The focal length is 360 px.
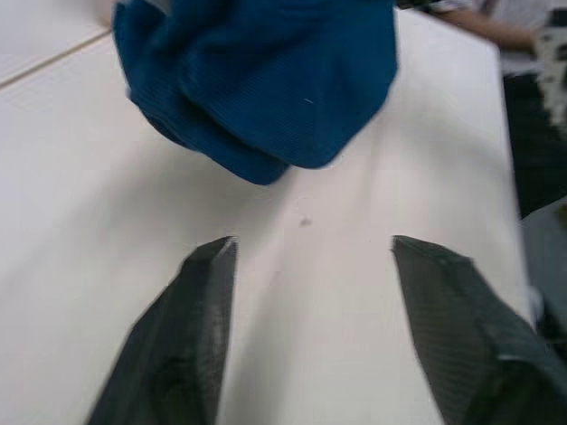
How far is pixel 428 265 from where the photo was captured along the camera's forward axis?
7.7 cm

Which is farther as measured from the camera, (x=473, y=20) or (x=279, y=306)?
(x=473, y=20)

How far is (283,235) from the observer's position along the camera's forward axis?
8.55 inches

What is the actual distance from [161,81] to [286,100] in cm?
4.0

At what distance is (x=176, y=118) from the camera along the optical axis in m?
0.117

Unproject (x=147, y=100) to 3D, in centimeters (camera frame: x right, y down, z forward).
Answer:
(-4.4, -3.6, 11.6)

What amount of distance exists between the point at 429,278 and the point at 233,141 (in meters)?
0.079

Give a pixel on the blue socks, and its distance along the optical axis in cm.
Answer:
(267, 78), 11.2 cm

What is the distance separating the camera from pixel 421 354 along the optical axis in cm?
8.0

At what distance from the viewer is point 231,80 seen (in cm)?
10.9

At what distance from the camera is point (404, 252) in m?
0.091

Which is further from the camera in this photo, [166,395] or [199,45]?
[199,45]

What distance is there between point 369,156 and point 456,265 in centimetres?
23.0

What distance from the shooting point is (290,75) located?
114mm

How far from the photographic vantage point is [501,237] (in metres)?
0.278

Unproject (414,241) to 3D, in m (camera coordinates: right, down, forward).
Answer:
(0.033, 0.007, 0.091)

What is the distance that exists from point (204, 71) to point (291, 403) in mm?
138

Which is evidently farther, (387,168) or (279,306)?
(387,168)
